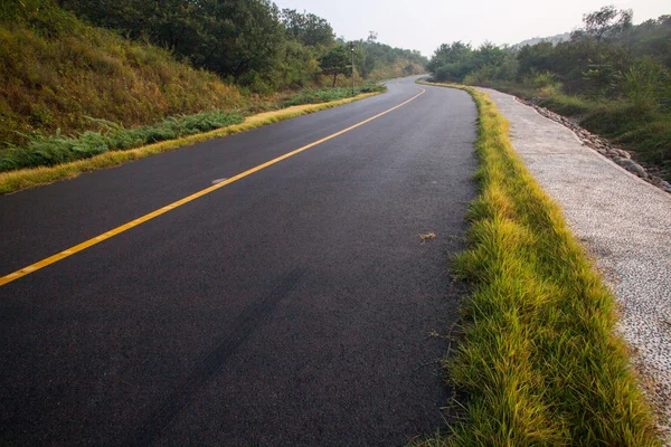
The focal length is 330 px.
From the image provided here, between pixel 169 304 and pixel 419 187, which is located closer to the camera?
pixel 169 304

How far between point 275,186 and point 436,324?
11.2ft

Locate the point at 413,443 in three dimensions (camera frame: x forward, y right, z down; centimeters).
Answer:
(141, 33, 94)

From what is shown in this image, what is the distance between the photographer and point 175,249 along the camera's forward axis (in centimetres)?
309

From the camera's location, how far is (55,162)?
649 centimetres

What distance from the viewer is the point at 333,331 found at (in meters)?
2.05

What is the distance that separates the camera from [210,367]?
1.82m

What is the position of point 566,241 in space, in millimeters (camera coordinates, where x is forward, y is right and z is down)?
(2873, 2004, 160)

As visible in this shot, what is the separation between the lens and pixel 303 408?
5.17ft

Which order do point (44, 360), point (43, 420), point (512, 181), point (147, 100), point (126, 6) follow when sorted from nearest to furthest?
point (43, 420) < point (44, 360) < point (512, 181) < point (147, 100) < point (126, 6)

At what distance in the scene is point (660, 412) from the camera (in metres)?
1.49

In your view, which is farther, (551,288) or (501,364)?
(551,288)

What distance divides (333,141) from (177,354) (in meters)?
6.89

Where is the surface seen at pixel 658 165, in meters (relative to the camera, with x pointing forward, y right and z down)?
(6.63, 6.46, -1.15)

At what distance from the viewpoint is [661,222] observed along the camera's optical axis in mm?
3352

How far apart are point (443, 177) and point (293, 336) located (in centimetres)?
399

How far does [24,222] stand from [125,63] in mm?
12344

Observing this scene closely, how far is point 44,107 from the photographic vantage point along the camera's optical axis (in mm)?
9281

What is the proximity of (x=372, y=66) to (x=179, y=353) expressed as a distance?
68.3m

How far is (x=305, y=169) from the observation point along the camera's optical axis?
575 centimetres

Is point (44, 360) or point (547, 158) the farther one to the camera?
point (547, 158)

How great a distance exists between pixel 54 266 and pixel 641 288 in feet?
15.1

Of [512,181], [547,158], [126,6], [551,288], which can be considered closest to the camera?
[551,288]
